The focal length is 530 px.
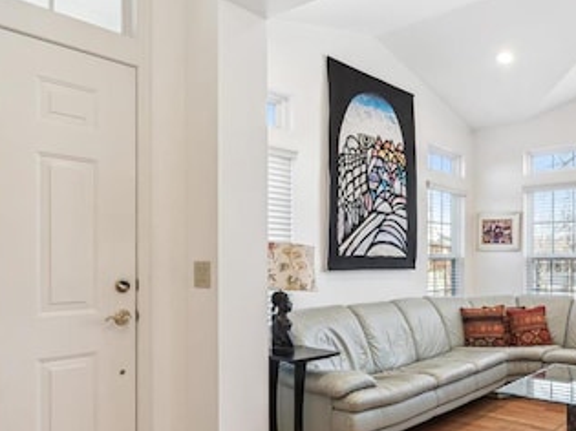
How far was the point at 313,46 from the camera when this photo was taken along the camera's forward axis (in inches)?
176

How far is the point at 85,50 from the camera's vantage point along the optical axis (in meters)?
2.57

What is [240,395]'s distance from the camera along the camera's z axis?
102 inches

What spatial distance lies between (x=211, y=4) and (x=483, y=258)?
452 cm

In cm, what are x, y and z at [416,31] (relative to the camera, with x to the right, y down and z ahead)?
(116, -162, 470)

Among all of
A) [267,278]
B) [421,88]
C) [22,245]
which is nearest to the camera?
[22,245]

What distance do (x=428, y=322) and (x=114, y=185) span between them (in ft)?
9.85

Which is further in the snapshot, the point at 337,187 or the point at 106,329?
the point at 337,187

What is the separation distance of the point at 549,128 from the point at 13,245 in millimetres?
5266

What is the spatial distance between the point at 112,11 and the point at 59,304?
4.43 ft

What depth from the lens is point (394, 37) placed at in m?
4.87

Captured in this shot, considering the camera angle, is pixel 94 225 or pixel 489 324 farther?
pixel 489 324

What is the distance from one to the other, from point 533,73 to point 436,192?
1.56 meters

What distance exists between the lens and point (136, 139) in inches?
105

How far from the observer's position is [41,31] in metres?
2.46

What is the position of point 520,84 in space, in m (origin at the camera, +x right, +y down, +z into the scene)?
(2.41, -1.36, 5.22)

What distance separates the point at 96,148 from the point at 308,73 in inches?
89.3

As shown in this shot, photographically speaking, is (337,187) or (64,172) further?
(337,187)

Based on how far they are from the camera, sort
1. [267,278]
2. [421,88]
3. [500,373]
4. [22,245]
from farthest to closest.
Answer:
[421,88] > [500,373] > [267,278] > [22,245]

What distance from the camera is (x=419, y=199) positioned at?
17.6 feet

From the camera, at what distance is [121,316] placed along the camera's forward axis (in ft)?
8.38

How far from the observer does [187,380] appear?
268 cm

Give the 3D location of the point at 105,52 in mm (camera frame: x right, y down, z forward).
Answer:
(-767, -706, 2618)
